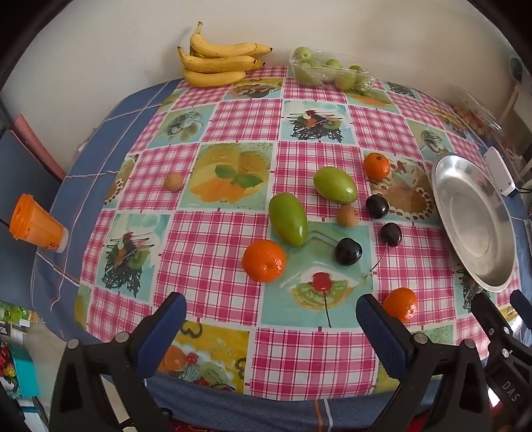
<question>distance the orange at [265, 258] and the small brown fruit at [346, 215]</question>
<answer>4 inches</answer>
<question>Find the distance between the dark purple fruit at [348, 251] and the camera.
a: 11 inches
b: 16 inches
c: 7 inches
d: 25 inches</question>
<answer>c</answer>
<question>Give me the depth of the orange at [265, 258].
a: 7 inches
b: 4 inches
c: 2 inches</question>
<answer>a</answer>
